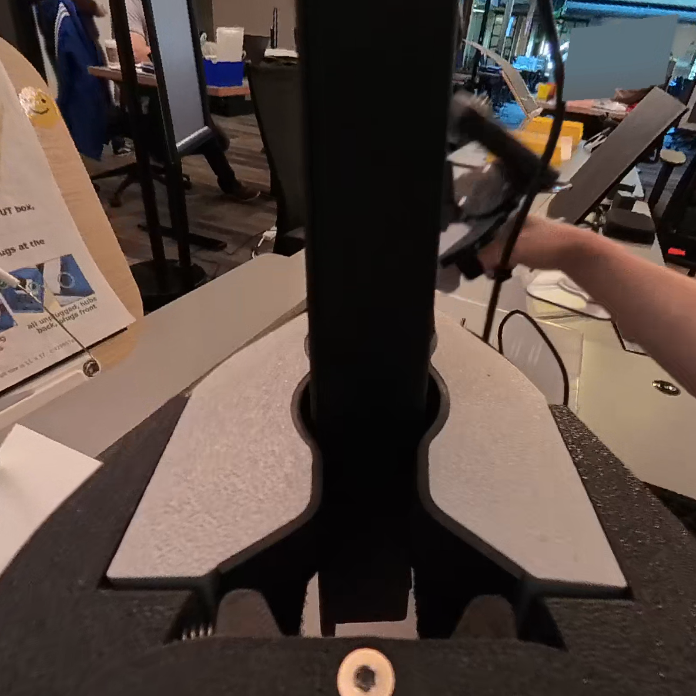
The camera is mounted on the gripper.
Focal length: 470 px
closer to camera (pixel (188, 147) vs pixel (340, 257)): pixel (340, 257)
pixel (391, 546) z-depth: 9.9 cm
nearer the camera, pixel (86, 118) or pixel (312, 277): pixel (312, 277)
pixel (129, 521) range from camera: 7.1 cm
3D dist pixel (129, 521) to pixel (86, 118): 330.0 cm
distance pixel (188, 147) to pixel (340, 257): 97.7 cm
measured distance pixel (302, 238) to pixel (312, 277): 120.1 cm
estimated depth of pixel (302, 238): 124.0 cm
